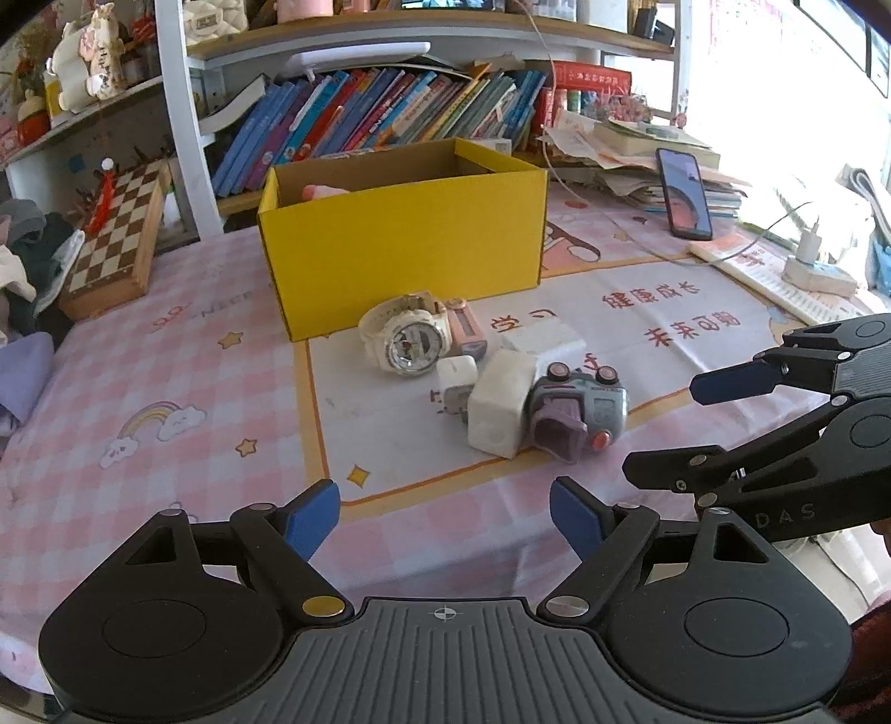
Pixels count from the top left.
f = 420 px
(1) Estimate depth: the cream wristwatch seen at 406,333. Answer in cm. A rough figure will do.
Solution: 28 cm or so.
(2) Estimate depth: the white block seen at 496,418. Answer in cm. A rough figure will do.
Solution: 23 cm or so.
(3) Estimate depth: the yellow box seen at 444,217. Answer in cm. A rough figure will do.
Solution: 31 cm or so.
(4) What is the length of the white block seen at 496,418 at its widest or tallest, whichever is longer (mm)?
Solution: I'd put the white block seen at 496,418 at 64 mm.
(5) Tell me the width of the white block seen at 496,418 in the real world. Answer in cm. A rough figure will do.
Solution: About 3 cm across.
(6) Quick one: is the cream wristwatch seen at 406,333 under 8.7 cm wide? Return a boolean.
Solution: true
